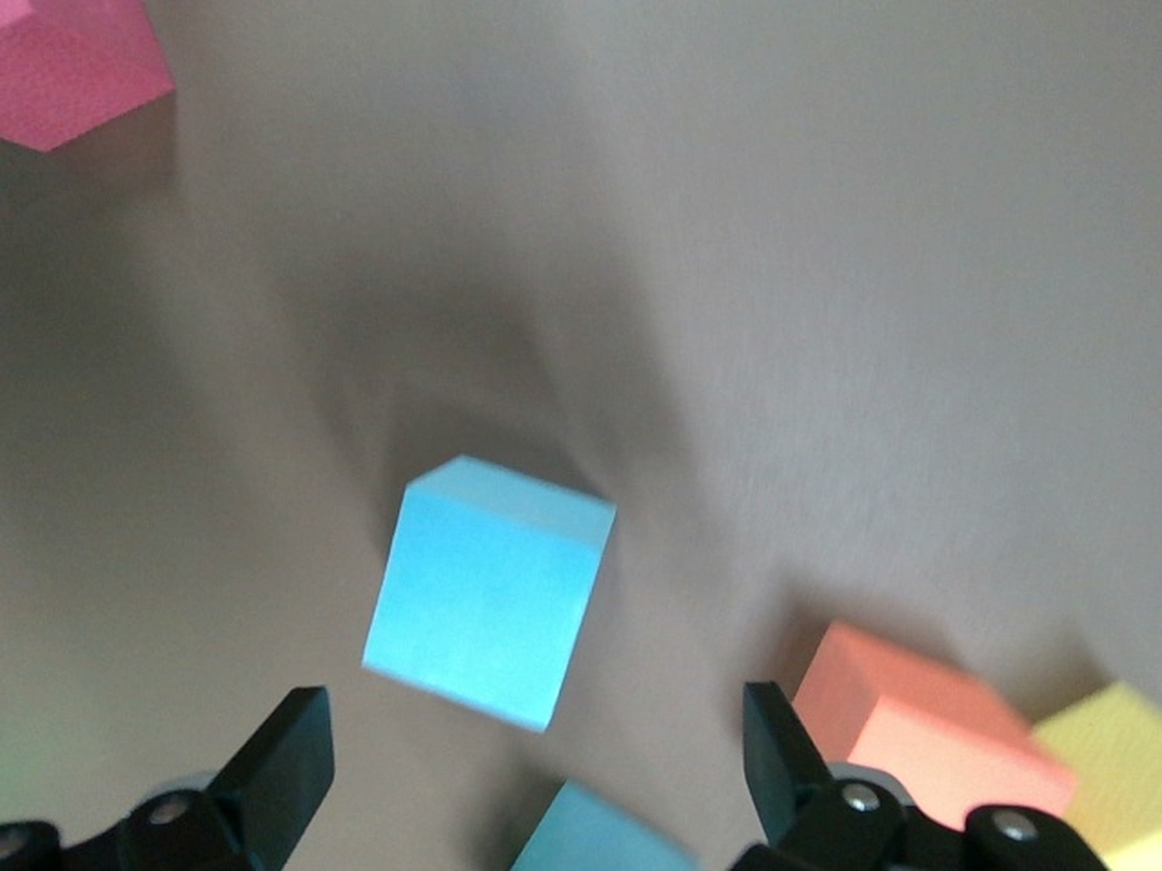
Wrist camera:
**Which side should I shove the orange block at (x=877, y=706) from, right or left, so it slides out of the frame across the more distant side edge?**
right

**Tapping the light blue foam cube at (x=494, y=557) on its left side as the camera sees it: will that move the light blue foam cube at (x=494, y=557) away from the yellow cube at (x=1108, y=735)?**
no

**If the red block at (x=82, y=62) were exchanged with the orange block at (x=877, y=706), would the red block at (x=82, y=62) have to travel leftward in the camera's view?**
no

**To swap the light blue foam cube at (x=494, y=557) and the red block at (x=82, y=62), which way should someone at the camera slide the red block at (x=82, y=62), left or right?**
right

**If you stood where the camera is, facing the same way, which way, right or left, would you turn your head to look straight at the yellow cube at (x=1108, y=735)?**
right

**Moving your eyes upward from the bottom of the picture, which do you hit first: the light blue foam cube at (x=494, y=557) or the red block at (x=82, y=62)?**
the light blue foam cube

